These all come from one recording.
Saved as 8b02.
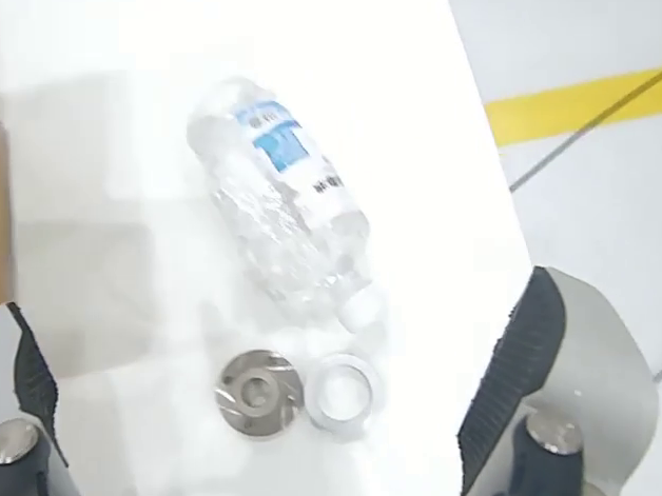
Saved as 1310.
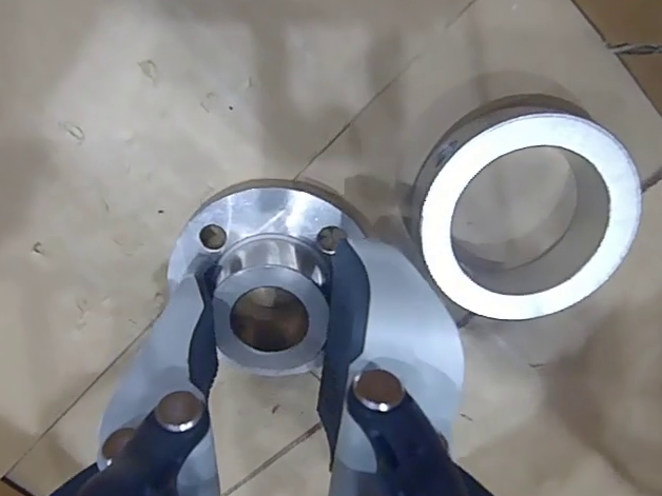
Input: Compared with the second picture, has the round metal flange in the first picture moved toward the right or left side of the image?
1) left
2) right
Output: 1) left
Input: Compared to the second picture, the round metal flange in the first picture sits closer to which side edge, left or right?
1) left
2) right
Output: 1) left
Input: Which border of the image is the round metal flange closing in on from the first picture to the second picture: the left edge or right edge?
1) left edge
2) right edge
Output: 2) right edge
